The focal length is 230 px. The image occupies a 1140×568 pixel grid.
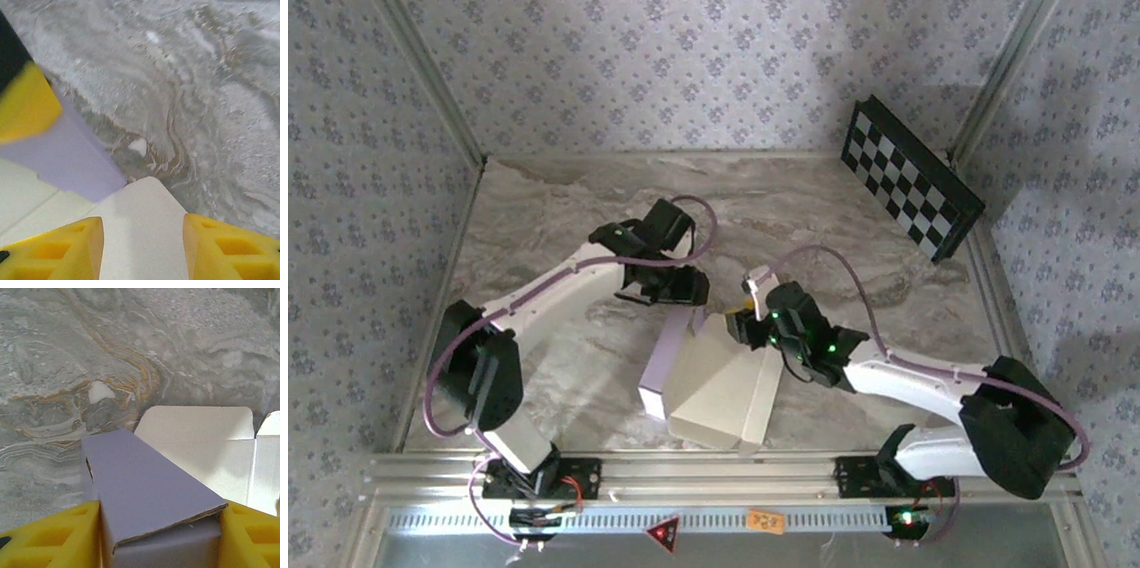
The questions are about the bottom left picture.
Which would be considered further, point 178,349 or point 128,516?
point 178,349

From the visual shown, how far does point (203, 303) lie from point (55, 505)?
224mm

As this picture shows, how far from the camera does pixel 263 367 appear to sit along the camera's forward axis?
0.23 metres

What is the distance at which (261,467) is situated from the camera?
24.8 centimetres

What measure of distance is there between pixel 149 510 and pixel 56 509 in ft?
0.50

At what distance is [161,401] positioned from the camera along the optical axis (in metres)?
0.21

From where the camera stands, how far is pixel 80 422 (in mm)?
196

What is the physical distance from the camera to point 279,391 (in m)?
0.24

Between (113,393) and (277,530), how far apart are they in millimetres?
160

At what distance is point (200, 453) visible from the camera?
227 mm

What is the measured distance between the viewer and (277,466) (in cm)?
25.4

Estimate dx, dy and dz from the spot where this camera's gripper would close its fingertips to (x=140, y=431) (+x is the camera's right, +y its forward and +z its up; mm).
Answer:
(-6, 117, 32)

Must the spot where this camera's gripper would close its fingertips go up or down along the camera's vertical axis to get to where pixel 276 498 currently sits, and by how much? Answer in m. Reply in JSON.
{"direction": "down", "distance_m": 0.049}

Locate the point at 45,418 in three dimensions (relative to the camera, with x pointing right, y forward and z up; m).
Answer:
(-0.076, 0.188, 0.008)

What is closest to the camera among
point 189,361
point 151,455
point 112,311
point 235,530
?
point 235,530

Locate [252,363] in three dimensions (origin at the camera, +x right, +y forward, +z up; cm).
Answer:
(11.5, 22.8, 6.6)

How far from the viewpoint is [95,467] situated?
12.2 cm

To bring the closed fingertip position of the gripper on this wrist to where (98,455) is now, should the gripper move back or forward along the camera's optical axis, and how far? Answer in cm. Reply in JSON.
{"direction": "forward", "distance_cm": 4.8}

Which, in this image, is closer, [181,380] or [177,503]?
[177,503]

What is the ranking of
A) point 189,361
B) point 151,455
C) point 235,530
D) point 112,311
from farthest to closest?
point 189,361 > point 112,311 > point 151,455 > point 235,530

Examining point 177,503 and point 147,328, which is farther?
point 147,328

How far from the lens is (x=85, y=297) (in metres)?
0.18

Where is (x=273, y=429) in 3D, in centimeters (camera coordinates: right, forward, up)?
(14.8, 24.4, -0.2)

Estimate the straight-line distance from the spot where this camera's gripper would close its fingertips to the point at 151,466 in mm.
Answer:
26

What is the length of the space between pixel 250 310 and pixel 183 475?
0.663 feet

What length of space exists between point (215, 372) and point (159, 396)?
63mm

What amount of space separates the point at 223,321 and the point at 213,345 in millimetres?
24
